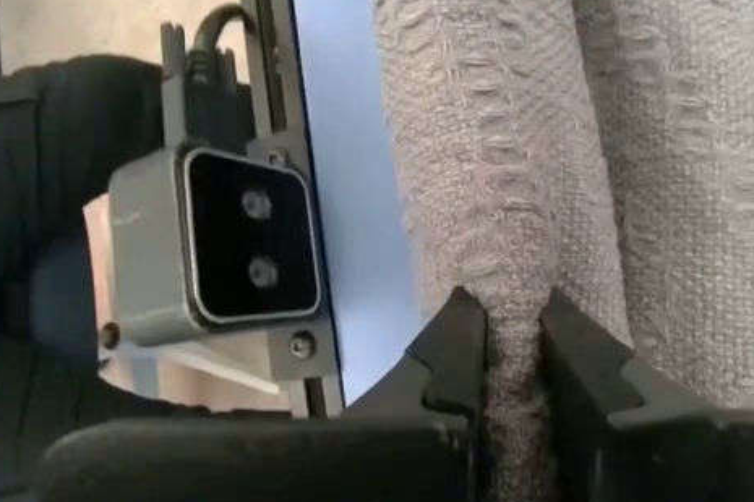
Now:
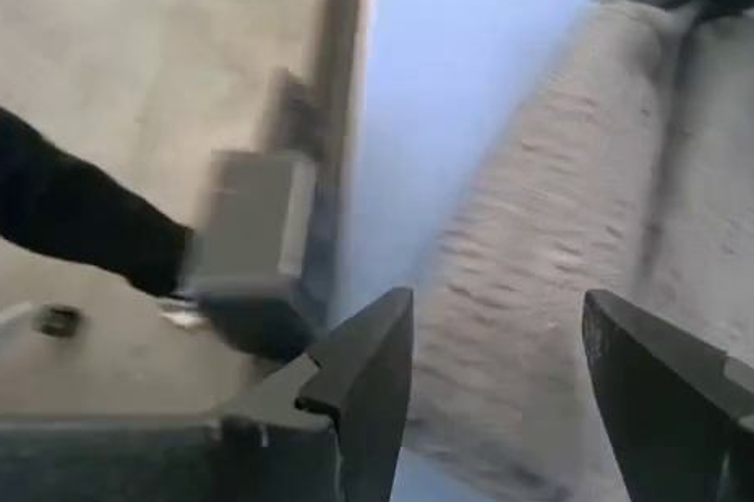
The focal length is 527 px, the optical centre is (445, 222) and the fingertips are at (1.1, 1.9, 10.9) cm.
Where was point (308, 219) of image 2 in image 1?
[195, 236]
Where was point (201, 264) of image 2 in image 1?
[131, 303]
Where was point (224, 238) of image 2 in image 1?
[138, 274]
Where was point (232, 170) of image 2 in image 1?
[125, 193]
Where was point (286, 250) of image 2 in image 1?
[182, 287]
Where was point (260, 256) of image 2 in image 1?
[169, 288]
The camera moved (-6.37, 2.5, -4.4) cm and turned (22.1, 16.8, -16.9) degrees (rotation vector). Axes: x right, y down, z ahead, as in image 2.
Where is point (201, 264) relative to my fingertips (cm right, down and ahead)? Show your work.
Match in image 1: (131, 303)
Lens distortion: small
Corrected for the turn = (131, 303) rotated by (-22.1, -16.8, 16.9) degrees = (-252, 420)
Parallax in x = -252 - 201 = -453 px
Pixels from centre = -252 - 445 = -697 px
Depth = (focal length × move right - pixels from centre × move ahead) / parallax = (527 × (-6.37) - (-697) × (-4.4)) / (-453) = (-3356.99 - 3066.8) / (-453) = -6423.79 / (-453) = 14.2 cm
Right of the camera = (x - centre x) × depth / focal length = (201 - 445) × 14.2 / 527 = -6.6 cm
Down from the camera = (y - centre y) × depth / focal length = (264 - 222) × 14.2 / 527 = 1.1 cm
Offset = (right, down, depth) - fingertips = (-6.6, 1.1, 14.2) - (1.1, 1.9, 10.9) = (-7.7, -0.8, 3.3) cm
Would closing now pinch that exact spot? no
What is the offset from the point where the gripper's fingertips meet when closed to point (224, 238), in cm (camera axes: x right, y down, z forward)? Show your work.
Match in image 1: (138, 274)
Lens distortion: small
Corrected for the turn = (138, 274) rotated by (-22.1, -16.8, 16.9) degrees = (-209, 381)
Parallax in x = -209 - 224 = -433 px
Pixels from centre = -209 - 445 = -654 px
Depth = (focal length × move right - pixels from centre × move ahead) / parallax = (527 × (-6.37) - (-654) × (-4.4)) / (-433) = (-3356.99 - 2877.6) / (-433) = -6234.59 / (-433) = 14.4 cm
Right of the camera = (x - centre x) × depth / focal length = (224 - 445) × 14.4 / 527 = -6.0 cm
Down from the camera = (y - centre y) × depth / focal length = (238 - 222) × 14.4 / 527 = 0.4 cm
Offset = (right, down, depth) - fingertips = (-6.0, 0.4, 14.4) - (1.1, 1.9, 10.9) = (-7.1, -1.5, 3.5) cm
Would closing now pinch that exact spot? no
